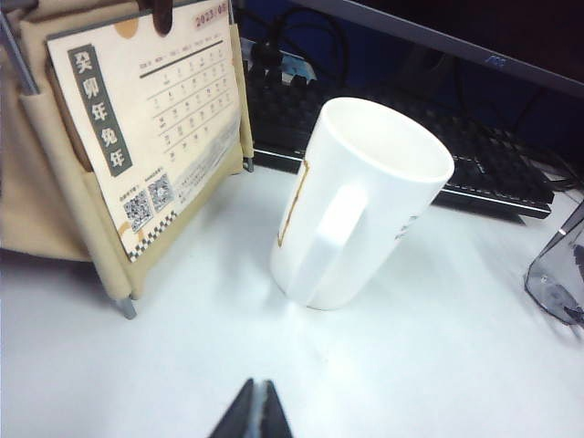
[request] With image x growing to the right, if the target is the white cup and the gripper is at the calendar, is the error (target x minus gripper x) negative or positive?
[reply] positive
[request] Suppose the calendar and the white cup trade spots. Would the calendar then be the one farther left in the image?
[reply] no
